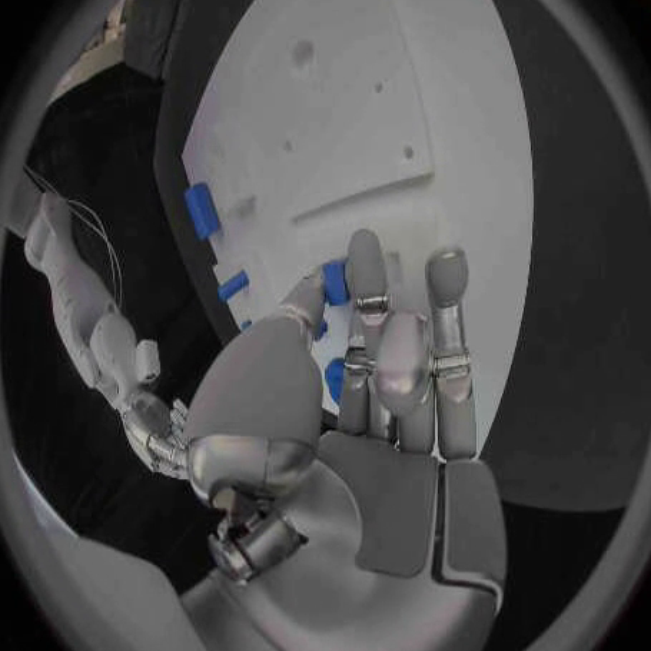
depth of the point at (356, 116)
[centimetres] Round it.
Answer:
8 centimetres
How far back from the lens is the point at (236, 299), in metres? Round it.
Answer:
0.30 metres
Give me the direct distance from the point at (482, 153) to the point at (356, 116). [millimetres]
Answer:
68 millimetres
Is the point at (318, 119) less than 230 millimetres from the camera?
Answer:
yes
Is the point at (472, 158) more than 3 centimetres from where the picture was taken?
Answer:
yes
